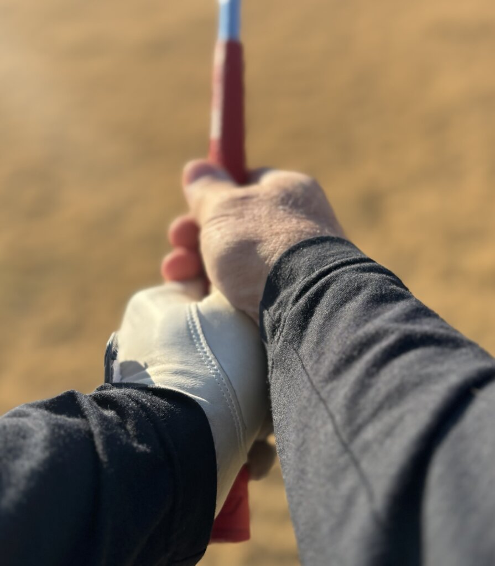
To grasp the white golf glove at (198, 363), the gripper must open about 81 mm.
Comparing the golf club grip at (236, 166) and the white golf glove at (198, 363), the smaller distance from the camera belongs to the white golf glove.
